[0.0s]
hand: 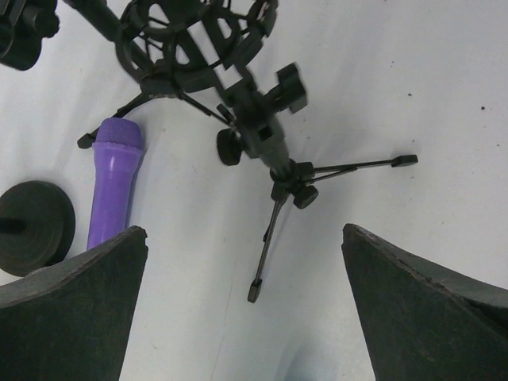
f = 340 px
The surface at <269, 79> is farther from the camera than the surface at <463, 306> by 29 centimeters.
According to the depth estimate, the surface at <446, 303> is 7 centimeters from the camera.
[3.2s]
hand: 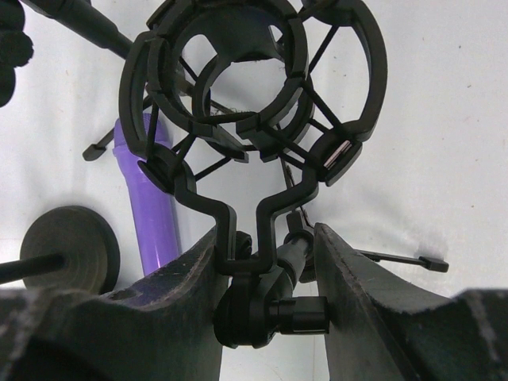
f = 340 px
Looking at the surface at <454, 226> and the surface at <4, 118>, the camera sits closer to the surface at <454, 226>.
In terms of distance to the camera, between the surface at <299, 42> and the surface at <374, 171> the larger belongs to the surface at <374, 171>.
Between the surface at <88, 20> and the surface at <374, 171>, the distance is 24 centimeters.
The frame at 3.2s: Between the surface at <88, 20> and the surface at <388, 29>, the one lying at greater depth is the surface at <388, 29>.
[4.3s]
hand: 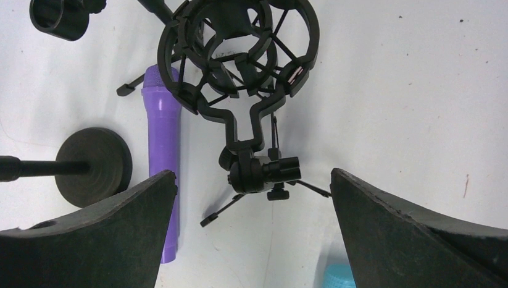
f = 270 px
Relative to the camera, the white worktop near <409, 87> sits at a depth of 30 centimeters.
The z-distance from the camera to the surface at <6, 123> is 39 centimeters.
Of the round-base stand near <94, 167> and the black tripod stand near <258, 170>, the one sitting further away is the round-base stand.
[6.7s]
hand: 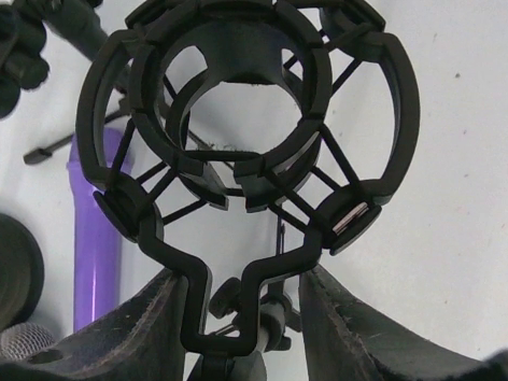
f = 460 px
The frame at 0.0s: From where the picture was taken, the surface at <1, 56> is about 20 centimeters away.
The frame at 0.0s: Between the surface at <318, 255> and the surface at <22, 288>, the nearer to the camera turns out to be the surface at <22, 288>.
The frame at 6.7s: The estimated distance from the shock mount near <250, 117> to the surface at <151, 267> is 15 centimeters.
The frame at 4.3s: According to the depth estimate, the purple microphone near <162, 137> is 31 centimeters from the camera.
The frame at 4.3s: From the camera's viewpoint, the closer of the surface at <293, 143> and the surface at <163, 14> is the surface at <163, 14>.
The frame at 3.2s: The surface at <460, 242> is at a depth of 27 centimeters.
